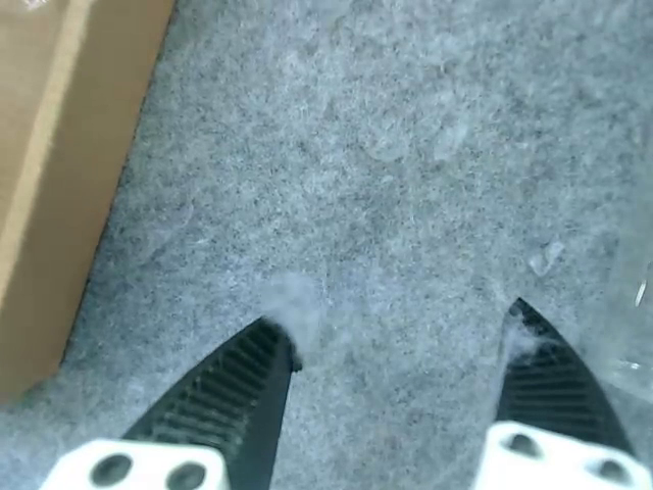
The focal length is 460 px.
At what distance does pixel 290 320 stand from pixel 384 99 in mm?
75

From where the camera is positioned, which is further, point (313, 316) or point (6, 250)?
point (313, 316)

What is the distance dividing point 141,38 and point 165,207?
0.163 ft

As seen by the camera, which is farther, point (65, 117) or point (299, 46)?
point (299, 46)

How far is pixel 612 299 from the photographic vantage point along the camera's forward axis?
0.140 meters

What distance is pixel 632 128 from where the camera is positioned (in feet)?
0.444

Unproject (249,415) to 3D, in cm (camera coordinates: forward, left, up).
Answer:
(8.8, 1.5, -3.3)

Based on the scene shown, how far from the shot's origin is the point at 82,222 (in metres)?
0.134

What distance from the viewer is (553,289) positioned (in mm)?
141

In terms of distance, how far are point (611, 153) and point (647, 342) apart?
58mm

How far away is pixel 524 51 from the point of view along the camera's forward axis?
136 mm

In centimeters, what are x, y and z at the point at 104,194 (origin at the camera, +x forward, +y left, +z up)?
(14.1, 6.8, 1.5)

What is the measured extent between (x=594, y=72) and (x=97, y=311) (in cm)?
17.1

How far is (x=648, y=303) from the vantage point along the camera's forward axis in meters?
0.139

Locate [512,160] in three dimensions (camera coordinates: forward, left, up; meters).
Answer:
(0.139, -0.056, 0.025)

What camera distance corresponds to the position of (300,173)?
0.471 feet

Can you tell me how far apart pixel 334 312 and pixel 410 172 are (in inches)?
1.97

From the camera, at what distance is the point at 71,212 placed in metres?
0.127

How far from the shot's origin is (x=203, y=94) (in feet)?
0.473

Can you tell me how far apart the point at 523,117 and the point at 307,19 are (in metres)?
0.071

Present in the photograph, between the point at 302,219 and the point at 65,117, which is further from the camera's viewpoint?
the point at 302,219
